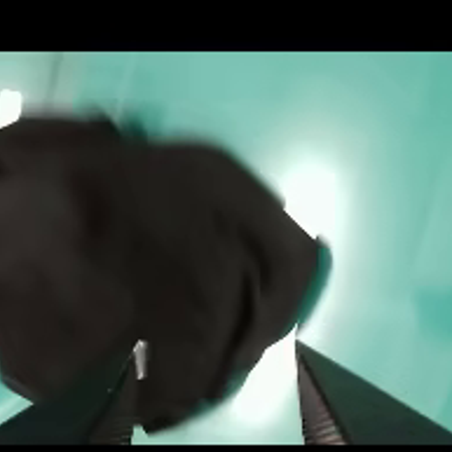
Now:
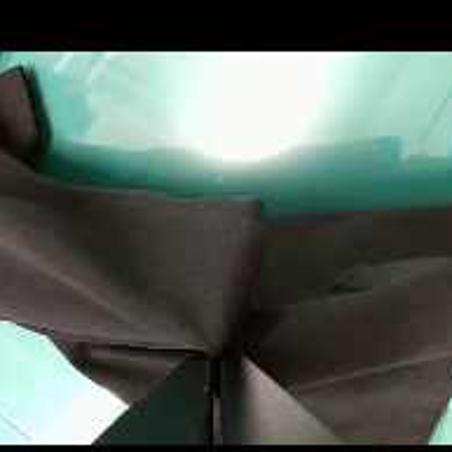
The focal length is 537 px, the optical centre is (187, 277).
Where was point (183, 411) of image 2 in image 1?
on the gripper
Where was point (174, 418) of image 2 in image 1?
on the gripper
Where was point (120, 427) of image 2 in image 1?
on the gripper
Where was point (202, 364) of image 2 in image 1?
on the gripper
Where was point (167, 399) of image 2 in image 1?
on the gripper
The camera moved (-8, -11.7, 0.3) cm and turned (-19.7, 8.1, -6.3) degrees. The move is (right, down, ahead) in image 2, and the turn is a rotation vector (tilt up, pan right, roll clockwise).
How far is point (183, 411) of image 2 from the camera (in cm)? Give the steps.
In image 1: it moves with the camera, so can't triangulate
Depth ≈ 11.7 cm
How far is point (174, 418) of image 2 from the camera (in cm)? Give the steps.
In image 1: it moves with the camera, so can't triangulate
Depth ≈ 11.4 cm
